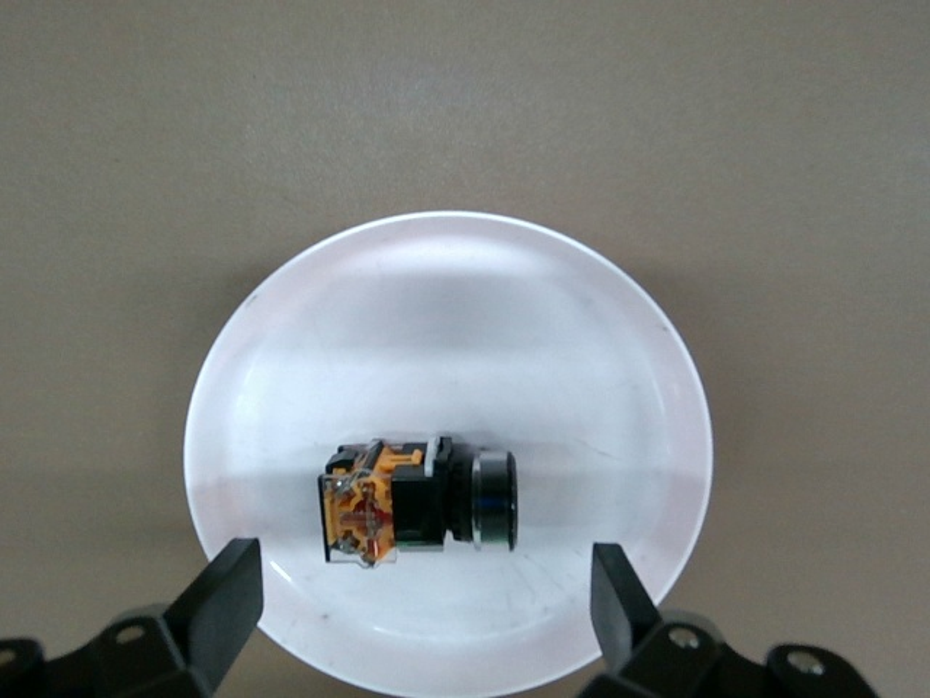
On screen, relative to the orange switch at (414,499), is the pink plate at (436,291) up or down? Up.
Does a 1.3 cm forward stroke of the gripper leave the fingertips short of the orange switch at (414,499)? Yep.
